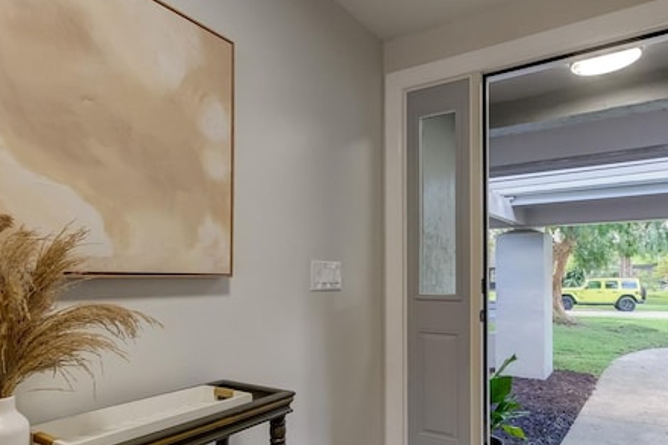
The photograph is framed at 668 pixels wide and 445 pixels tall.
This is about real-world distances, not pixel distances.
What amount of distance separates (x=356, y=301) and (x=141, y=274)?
1218 millimetres

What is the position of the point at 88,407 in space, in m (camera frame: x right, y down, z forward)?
(-0.64, 0.49, 1.20)

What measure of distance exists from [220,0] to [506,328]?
20.7 ft

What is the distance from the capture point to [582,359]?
22.2ft

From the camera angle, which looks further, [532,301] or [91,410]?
[532,301]

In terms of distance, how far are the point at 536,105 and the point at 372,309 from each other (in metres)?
1.91

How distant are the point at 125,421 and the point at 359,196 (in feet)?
4.97

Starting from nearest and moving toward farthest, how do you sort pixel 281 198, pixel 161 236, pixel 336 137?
pixel 161 236, pixel 281 198, pixel 336 137

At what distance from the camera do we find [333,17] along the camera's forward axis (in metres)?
2.28

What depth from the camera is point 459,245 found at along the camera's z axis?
2.34m

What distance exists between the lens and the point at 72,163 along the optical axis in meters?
1.21

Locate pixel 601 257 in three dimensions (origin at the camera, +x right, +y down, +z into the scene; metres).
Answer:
(5.11, 0.67, 8.35)

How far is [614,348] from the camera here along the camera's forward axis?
23.9 feet

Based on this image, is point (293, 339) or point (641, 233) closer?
point (293, 339)

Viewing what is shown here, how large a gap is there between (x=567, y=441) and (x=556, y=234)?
5.53m

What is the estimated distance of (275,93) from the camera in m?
1.90

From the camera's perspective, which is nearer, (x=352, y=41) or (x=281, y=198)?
(x=281, y=198)

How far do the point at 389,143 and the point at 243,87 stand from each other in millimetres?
1054

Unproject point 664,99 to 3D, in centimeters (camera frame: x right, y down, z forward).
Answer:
(200, -74, 270)

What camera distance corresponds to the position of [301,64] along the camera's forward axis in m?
2.05

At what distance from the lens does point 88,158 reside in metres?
1.24

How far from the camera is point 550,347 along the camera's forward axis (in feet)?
21.0

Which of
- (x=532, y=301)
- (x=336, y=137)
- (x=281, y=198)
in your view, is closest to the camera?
(x=281, y=198)
